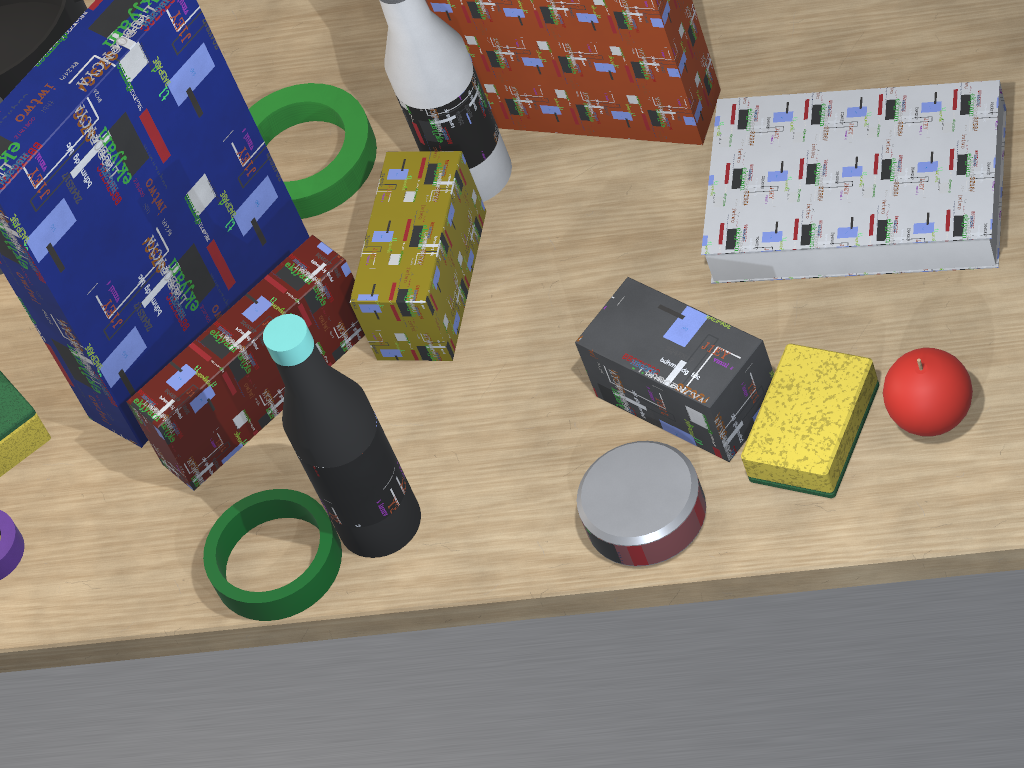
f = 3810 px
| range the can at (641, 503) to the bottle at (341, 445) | 21 cm. |
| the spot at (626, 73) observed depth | 275 cm. |
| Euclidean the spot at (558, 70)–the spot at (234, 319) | 30 cm. |
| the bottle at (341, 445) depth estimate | 255 cm. |
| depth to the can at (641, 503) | 259 cm. |
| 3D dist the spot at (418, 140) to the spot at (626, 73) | 16 cm. |
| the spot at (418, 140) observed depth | 277 cm. |
